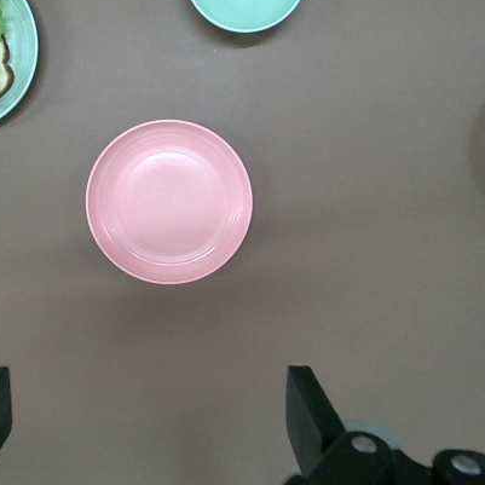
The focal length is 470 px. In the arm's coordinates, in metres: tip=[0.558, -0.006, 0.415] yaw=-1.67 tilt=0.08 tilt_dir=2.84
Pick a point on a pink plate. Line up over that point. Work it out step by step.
Pink plate: at (168, 189)
Where the gripper would land: (176, 194)
Error right in the picture: about -0.009 m
Error up in the picture: about 0.007 m
Picture right, in the arm's axes = (cos(yaw), sin(yaw)) = (cos(-1.67), sin(-1.67)) = (-0.099, -0.995)
Picture up, in the arm's axes = (-sin(yaw), cos(yaw)) = (0.995, -0.099)
Move = error right * picture right + error up * picture up = -0.009 * (-0.099, -0.995) + 0.007 * (0.995, -0.099) = (0.008, 0.008) m
Goal = tip + move = (0.558, -0.006) + (0.008, 0.008) = (0.566, 0.002) m
Distance to move = sqrt(0.008^2 + 0.008^2) = 0.011 m
Already lined up (within 0.02 m)? 0.011 < 0.02, so yes
